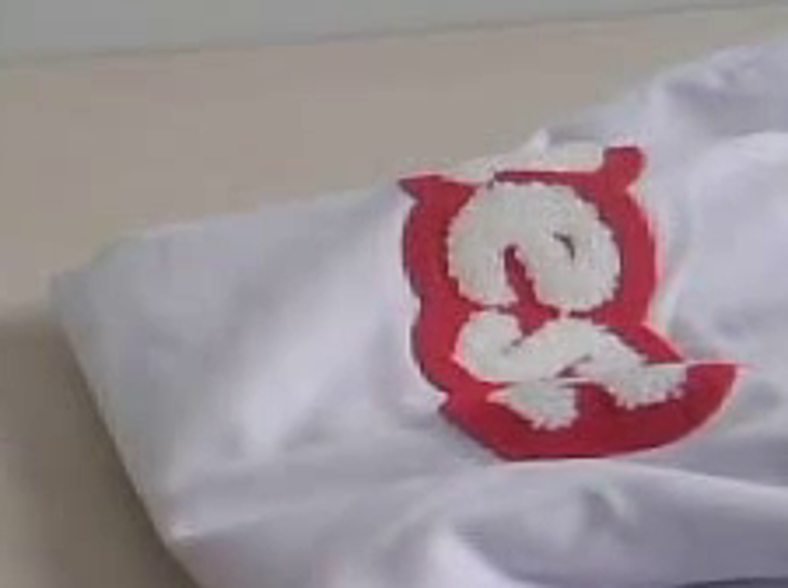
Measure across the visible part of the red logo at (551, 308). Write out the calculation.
Real size ≈ 6.8 cm
Opposite edges: (415, 337), (655, 287)
Size in the image = √((655 - 415)² + (337 - 287)²) = 245 px
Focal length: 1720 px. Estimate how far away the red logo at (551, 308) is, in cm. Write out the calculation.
Depth = focal length · real size / size in the image = 1720 · 6.8 / 245 = 47.7 cm
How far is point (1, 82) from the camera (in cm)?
67.2
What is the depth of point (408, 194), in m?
0.471
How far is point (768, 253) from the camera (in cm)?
46.8
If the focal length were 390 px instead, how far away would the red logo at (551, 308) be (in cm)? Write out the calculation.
Depth = focal length · real size / size in the image = 390 · 6.8 / 245 = 10.8 cm
